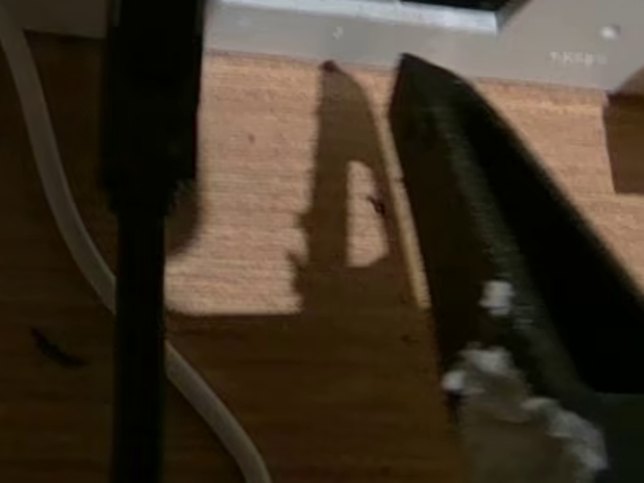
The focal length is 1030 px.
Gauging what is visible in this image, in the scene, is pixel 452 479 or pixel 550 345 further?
pixel 452 479

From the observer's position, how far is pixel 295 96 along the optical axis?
0.15 meters

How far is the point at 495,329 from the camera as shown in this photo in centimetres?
10.5

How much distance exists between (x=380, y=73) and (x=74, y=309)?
2.35 inches

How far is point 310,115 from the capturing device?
153mm

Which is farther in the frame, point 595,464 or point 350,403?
point 350,403

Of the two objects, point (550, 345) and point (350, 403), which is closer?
point (550, 345)

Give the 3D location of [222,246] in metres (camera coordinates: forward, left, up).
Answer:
(0.143, 0.014, -0.001)

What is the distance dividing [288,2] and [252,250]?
3.5cm

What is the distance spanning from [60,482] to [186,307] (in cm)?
2.8

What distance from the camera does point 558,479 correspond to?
0.306 feet

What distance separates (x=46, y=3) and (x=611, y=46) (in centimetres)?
7.8

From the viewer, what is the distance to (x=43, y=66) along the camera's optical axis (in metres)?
0.14

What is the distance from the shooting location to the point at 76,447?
128 millimetres

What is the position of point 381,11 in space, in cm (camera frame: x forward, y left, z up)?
(13.8, -0.7, 3.0)

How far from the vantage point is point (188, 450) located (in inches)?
5.27

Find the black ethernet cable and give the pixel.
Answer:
(151, 68)

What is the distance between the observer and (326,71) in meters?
0.16
